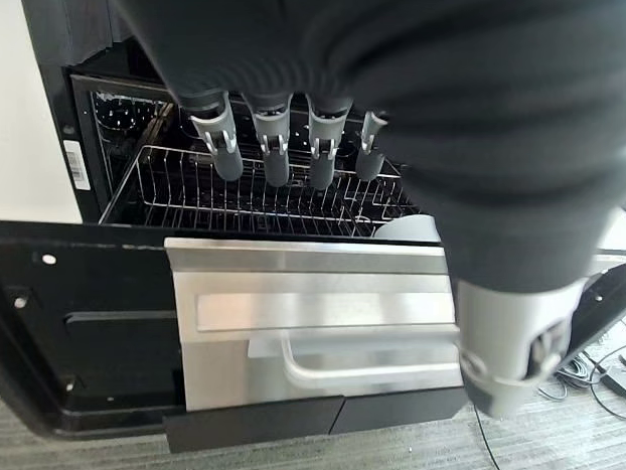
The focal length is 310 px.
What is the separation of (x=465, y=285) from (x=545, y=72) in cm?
4.8

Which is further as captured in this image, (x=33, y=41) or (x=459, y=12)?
(x=33, y=41)

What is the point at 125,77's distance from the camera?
33.4 cm

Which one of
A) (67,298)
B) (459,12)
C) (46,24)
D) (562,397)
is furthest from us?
(562,397)

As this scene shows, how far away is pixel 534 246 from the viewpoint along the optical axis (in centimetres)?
6.3

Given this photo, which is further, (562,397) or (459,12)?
(562,397)

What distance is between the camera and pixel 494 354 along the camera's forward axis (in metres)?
0.079

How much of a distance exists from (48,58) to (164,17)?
356 mm

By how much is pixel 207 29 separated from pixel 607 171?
79 millimetres

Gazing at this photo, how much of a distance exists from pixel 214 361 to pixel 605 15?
262mm

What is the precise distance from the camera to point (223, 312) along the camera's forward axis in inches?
8.42

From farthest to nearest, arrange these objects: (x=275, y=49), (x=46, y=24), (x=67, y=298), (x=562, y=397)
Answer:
1. (x=562, y=397)
2. (x=46, y=24)
3. (x=67, y=298)
4. (x=275, y=49)

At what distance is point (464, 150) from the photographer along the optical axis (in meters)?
0.059

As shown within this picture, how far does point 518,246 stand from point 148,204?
0.481 metres

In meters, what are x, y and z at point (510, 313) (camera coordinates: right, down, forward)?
(0.047, 0.019, 0.073)

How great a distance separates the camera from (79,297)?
20.2cm

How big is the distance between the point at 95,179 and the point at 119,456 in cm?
49.4

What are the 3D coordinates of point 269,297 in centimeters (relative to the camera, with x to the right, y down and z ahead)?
(-3.1, 4.3, 21.4)

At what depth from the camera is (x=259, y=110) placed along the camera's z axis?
0.140 meters

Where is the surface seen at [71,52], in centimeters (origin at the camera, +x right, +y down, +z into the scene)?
(-23.0, -17.4, 31.4)

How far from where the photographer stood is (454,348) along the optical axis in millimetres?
268

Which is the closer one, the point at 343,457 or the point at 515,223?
the point at 515,223

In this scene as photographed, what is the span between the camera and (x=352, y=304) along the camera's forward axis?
0.226 meters
